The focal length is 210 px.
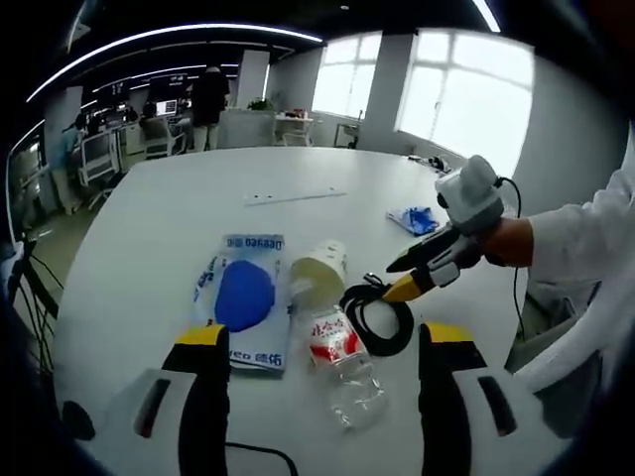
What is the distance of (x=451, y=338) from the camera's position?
3.23 inches

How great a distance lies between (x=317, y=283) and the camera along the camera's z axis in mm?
243

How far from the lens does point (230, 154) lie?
801mm

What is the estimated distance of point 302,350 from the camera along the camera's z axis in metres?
0.210

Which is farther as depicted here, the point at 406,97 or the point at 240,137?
the point at 406,97

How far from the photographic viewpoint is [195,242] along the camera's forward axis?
322 mm

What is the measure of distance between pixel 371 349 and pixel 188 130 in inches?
123.62

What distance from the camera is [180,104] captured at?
2279 millimetres

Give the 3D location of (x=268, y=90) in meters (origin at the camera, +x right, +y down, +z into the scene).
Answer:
(-1.886, -4.904, 5.667)

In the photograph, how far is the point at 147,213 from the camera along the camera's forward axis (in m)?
0.357

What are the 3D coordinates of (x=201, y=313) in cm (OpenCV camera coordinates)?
(-14.6, 9.4, 20.7)

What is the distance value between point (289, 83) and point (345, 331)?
6.377 metres

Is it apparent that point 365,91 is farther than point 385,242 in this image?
Yes

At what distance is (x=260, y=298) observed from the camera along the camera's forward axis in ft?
0.806

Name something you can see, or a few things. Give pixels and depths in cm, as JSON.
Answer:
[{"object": "white table", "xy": [149, 208], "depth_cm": 37.5}]

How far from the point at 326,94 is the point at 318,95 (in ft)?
0.948

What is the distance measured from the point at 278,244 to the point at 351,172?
23.22 inches

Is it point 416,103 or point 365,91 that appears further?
point 365,91
